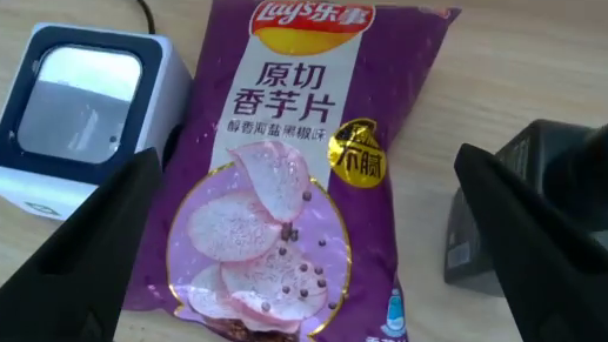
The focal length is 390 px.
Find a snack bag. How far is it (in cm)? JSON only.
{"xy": [266, 262], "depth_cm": 18.7}
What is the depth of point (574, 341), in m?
0.070
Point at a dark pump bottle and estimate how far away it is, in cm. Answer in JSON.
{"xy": [587, 167], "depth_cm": 13.7}
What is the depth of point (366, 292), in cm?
18.0
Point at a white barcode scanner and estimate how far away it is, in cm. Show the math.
Pixel: (93, 109)
Edges: (52, 218), (123, 31)
Apparent span = √((123 - 52)² + (218 - 31)²) = 200 px
Physical span ≈ 12.6 cm
Depth = focal length · physical span / apparent span = 390 · 12.6 / 200 = 24.6 cm
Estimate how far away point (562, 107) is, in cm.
27.7
